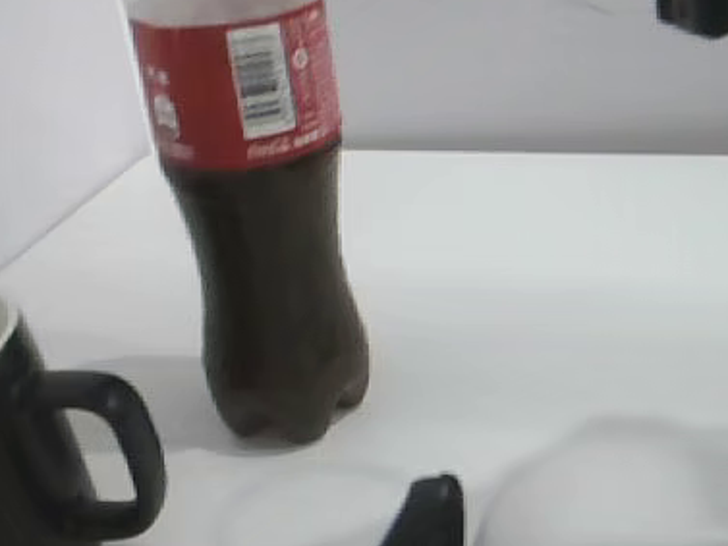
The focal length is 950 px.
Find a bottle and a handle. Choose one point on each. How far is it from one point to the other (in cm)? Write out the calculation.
Bottle: at (228, 27), depth ≈ 27.6 cm
Handle: at (97, 519), depth ≈ 28.3 cm
Offset in the image plane ≈ 14.9 cm
Depth offset = 28.3 - 27.6 = 0.7 cm
Distance = √(offset in the image plane² + depth offset²) = √(14.9² + 0.7²) = 14.9 cm
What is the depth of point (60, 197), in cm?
54.5
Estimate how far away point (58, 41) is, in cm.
53.6
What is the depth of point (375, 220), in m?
0.519
